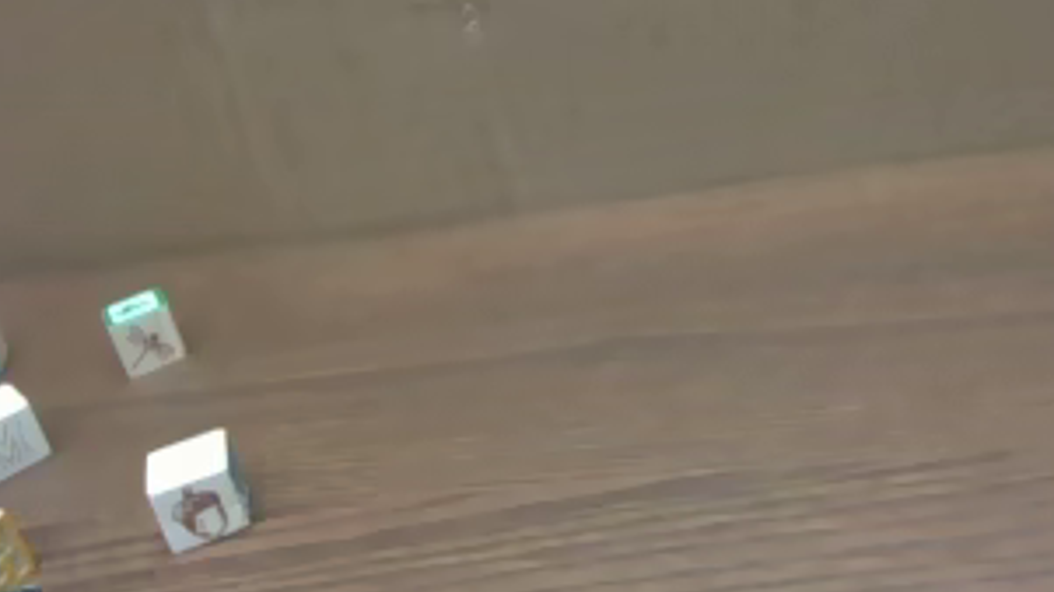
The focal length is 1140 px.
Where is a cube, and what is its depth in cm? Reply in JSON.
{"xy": [194, 474], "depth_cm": 41.9}
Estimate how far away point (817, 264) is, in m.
0.527
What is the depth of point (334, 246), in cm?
66.1
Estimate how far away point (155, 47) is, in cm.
64.6
